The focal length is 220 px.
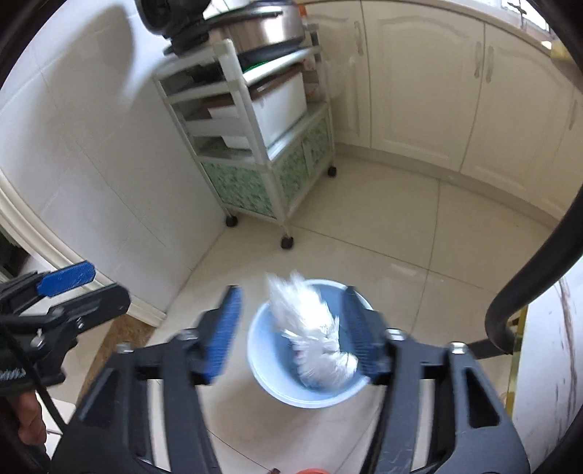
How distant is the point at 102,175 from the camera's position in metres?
0.418

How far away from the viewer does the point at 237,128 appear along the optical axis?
48.3cm

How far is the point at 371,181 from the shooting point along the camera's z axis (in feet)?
2.721

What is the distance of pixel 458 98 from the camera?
0.475 m

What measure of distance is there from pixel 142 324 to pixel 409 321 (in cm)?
88.3

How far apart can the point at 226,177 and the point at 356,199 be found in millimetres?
462

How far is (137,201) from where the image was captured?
538 mm

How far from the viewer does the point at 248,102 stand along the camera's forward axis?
1.346ft

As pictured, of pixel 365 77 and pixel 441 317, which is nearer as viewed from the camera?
pixel 441 317

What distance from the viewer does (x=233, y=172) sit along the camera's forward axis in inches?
24.52

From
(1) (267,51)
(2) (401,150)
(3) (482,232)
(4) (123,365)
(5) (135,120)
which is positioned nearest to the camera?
(4) (123,365)

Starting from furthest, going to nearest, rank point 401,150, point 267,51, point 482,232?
point 401,150
point 482,232
point 267,51

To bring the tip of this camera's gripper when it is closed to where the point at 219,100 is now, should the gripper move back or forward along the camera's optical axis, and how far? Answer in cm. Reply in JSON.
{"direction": "forward", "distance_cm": 30.5}

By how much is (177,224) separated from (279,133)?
0.437 m

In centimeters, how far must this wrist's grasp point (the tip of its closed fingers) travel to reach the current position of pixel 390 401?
8.9

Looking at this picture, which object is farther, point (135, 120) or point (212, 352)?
point (135, 120)

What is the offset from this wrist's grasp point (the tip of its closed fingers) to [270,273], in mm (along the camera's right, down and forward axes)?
(-57, 83, 571)

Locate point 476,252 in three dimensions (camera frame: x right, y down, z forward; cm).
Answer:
(63.0, 5.7, 56.1)

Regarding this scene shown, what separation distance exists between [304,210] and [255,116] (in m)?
0.424

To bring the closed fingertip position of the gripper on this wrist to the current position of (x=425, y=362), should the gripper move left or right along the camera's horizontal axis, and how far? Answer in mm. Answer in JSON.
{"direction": "right", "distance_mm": 47}

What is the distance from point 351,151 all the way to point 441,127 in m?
0.418

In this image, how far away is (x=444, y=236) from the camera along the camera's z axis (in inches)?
24.71

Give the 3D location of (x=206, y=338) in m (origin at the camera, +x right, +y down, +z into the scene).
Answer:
(-0.030, 0.038, 0.073)

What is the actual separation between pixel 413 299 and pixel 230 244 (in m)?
0.638

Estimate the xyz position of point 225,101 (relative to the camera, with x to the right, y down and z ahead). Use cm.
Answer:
(-14.1, -30.0, 42.6)

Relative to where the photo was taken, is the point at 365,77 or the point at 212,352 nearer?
the point at 212,352

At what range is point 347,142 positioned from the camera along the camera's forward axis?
35.35 inches
